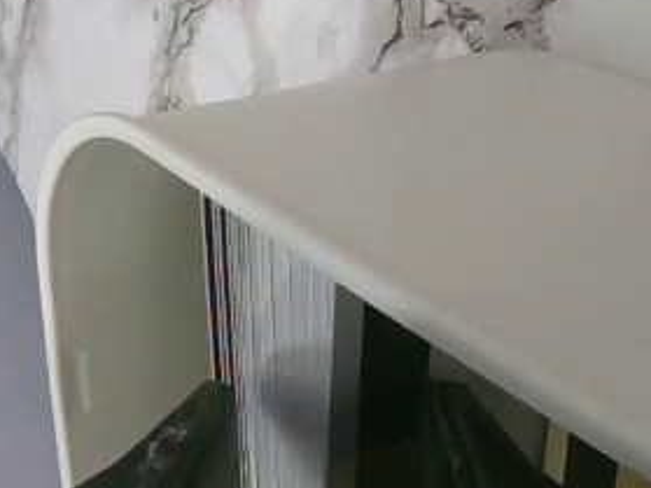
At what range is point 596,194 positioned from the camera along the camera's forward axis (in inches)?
4.36

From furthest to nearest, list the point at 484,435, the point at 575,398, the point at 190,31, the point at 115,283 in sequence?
the point at 190,31 → the point at 115,283 → the point at 484,435 → the point at 575,398

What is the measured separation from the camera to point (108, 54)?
0.294 meters

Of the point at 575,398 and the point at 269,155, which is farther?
the point at 269,155

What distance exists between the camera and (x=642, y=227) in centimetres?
10.4

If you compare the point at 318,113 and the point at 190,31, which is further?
the point at 190,31

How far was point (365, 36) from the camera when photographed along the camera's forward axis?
202 mm

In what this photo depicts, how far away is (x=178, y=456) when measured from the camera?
0.360 ft

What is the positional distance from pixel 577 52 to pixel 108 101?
176 millimetres

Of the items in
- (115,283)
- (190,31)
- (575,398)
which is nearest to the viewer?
(575,398)

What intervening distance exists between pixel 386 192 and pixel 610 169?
2.8 centimetres

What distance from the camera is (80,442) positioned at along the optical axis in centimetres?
15.2

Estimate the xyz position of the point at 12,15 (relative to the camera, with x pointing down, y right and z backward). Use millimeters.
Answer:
(-75, -102, -340)

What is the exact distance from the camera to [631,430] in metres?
0.075

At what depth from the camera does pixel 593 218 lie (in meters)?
0.105

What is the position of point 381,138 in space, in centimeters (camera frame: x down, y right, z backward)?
(-1.3, 0.7, -12.2)

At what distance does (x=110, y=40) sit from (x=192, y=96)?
4.3 cm

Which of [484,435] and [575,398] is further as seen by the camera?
[484,435]

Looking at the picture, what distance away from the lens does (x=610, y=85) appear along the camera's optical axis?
151mm

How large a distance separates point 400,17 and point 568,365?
123 millimetres

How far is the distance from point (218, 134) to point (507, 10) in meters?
0.069

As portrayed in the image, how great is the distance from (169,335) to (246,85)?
0.099 m

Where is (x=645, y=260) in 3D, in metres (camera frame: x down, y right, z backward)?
(0.002, 0.031, -0.097)
